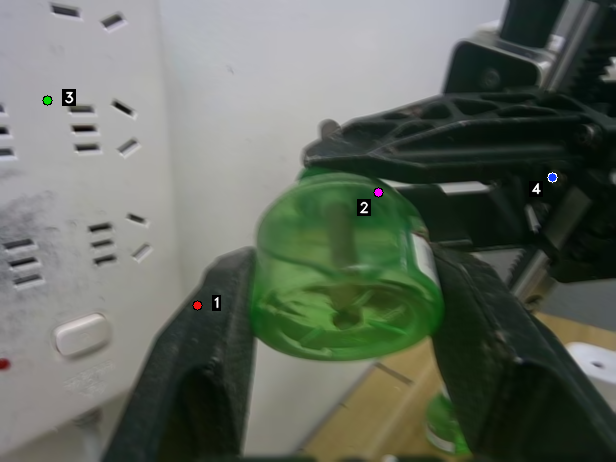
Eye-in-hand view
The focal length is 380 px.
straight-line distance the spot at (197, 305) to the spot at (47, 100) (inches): 4.0
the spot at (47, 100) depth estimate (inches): 5.0
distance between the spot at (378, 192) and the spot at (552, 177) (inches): 2.3
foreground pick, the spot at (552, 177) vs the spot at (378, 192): spot at (378, 192)
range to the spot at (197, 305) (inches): 2.8
